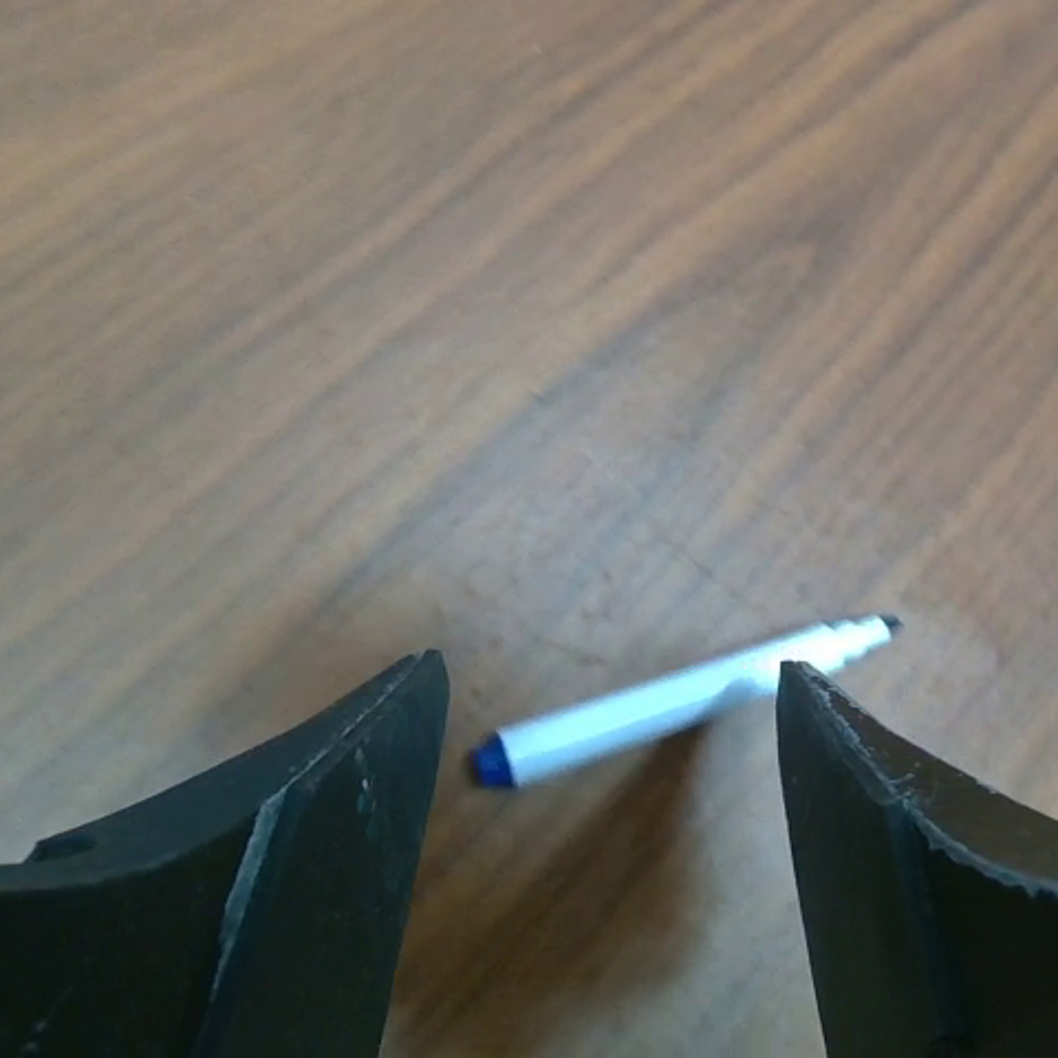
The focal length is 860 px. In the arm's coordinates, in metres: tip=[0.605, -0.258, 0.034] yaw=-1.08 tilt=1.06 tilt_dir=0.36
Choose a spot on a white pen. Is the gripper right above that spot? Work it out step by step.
White pen: at (686, 691)
Spot straight below the gripper: (596, 680)
Offset right in the image ≈ 0.017 m
Offset up in the image ≈ -0.002 m
Image right, in the arm's axes = (cos(yaw), sin(yaw)) = (cos(-1.08), sin(-1.08)) = (0.471, -0.882)
Image up, in the arm's axes = (-sin(yaw), cos(yaw)) = (0.882, 0.471)
Move = offset right * image right + offset up * image up = 0.017 * (0.471, -0.882) + (-0.002) * (0.882, 0.471) = (0.006, -0.016) m
New position = tip + move = (0.605, -0.258) + (0.006, -0.016) = (0.611, -0.274) m
Length of the move = sqrt(0.006^2 + (-0.016)^2) = 0.017 m
Lined up (within 0.02 m)? 0.017 < 0.02, so yes
